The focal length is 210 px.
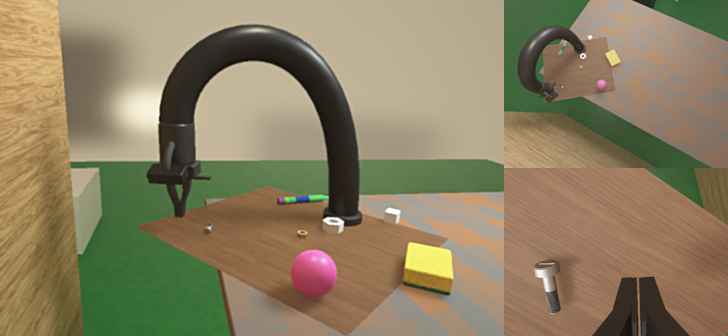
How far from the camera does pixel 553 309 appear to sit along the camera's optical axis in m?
0.143

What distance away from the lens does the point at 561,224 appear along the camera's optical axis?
13.3cm

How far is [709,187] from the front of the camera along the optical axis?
787 mm

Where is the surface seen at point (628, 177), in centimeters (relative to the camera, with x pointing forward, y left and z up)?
(11.8, -0.8, 4.4)

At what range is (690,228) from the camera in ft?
0.406

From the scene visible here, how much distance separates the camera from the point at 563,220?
0.132m

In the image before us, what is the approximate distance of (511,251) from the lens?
14.4cm

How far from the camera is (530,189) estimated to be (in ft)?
0.420

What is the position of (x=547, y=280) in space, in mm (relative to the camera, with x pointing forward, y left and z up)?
(135, 43, -18)

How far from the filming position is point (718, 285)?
0.441ft

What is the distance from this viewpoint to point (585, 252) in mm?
138

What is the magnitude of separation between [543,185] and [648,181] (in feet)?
0.205

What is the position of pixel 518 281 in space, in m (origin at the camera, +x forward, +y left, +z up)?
(0.152, 0.068, -0.020)
